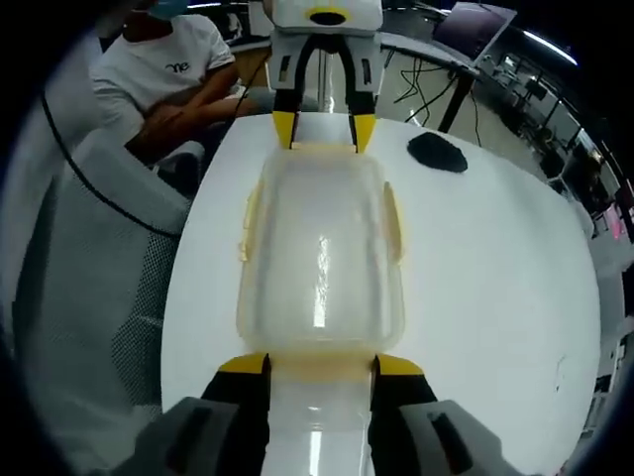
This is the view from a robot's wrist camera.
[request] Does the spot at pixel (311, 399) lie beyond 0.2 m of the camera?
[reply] no
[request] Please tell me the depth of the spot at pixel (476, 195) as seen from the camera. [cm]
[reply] about 24.0 cm
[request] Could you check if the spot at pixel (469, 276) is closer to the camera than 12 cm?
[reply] no
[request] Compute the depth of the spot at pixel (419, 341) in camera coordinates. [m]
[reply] about 0.164 m
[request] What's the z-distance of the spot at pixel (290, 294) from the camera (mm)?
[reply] about 155 mm
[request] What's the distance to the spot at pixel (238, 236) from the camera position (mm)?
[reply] about 202 mm
